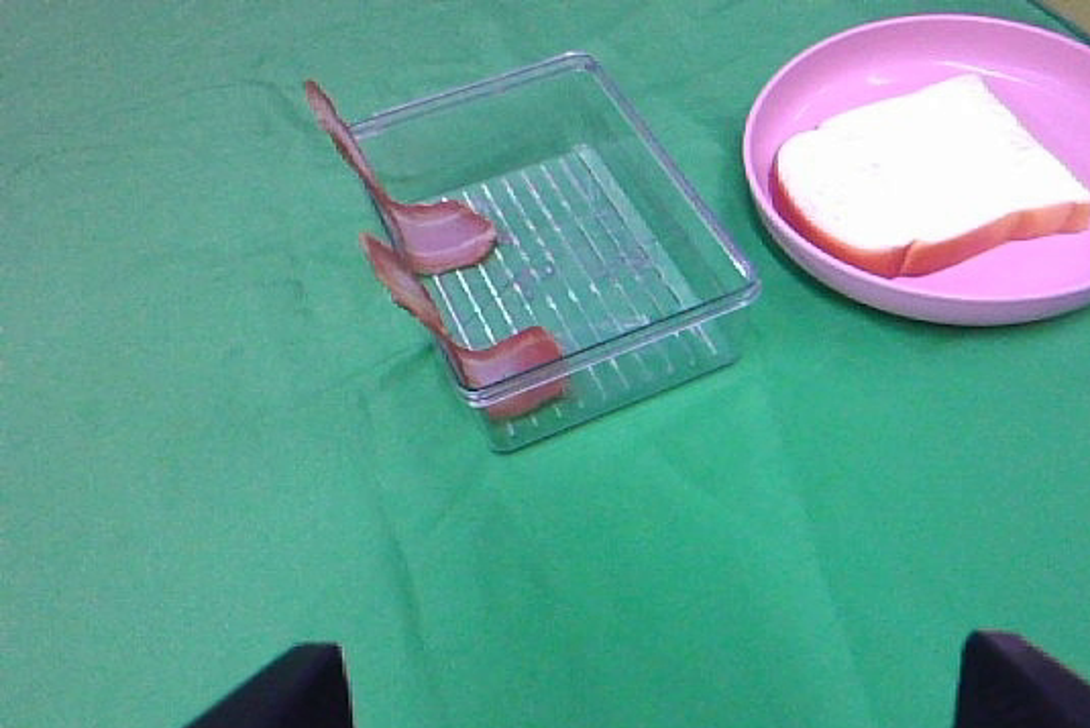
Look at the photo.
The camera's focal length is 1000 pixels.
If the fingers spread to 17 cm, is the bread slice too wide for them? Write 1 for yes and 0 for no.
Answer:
0
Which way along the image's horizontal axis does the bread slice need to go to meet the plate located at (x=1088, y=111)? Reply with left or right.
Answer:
right
